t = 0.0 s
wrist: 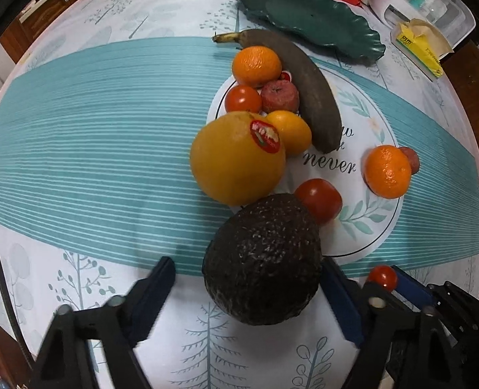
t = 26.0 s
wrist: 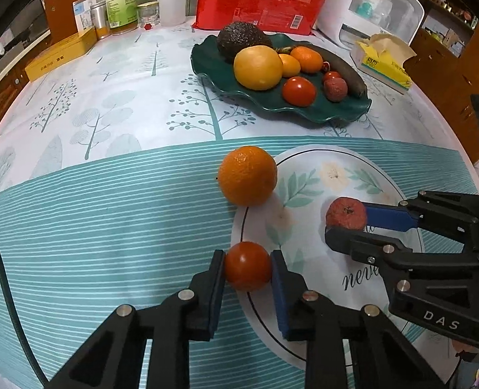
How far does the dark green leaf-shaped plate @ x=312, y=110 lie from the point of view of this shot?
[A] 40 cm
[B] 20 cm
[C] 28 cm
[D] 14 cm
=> [B]
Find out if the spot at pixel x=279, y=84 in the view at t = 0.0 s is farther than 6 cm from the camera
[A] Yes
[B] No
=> [A]
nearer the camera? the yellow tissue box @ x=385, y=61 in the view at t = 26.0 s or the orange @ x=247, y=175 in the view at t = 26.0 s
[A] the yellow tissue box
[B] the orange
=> [B]
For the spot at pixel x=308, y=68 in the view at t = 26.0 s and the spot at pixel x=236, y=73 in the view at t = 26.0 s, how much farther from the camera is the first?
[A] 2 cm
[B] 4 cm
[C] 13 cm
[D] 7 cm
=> [B]
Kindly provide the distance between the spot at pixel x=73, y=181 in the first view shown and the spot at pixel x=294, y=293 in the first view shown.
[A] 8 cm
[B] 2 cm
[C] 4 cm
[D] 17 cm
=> [D]
